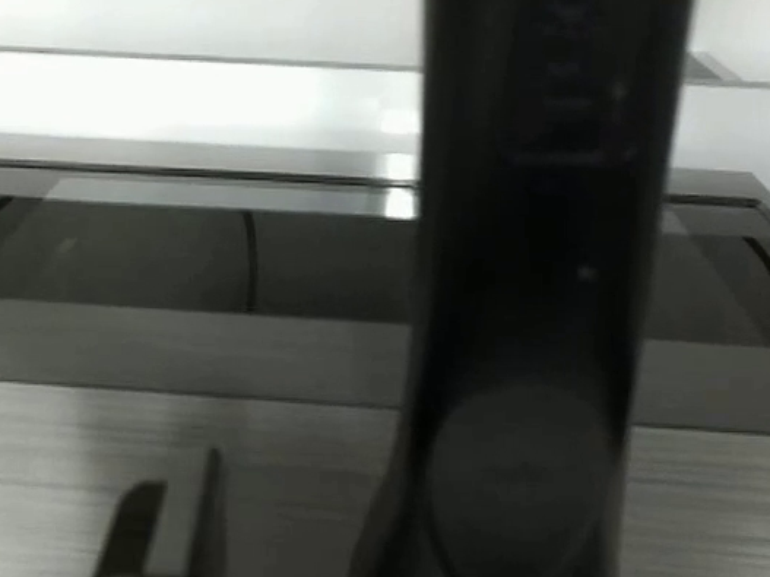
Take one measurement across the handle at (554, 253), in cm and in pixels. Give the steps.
True size ≈ 2.3 cm
Opposite edges: (419, 240), (653, 264)
Size in pixels = √((653 - 419)² + (264 - 240)²) = 235 px
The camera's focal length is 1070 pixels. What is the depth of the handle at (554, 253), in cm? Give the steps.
Depth = focal length × true size / size in pixels = 1070 × 2.3 / 235 = 10.5 cm
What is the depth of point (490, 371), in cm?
11.3
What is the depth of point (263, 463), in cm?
21.2
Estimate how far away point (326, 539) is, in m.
0.22
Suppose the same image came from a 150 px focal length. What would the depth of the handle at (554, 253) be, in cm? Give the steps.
Depth = focal length × true size / size in pixels = 150 × 2.3 / 235 = 1.5 cm
